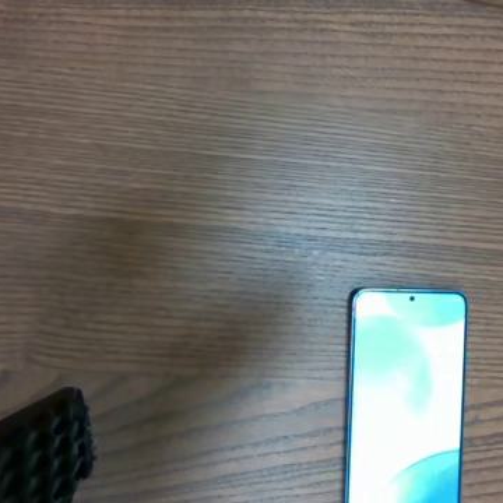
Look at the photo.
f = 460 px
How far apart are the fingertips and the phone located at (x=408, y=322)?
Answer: Around 19.5 centimetres.
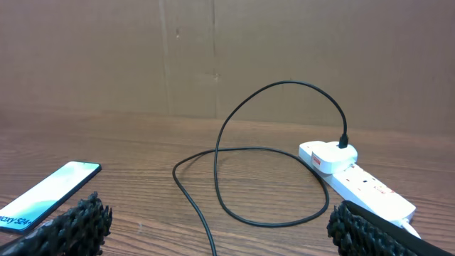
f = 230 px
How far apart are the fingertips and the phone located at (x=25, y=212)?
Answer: Around 39.3 centimetres.
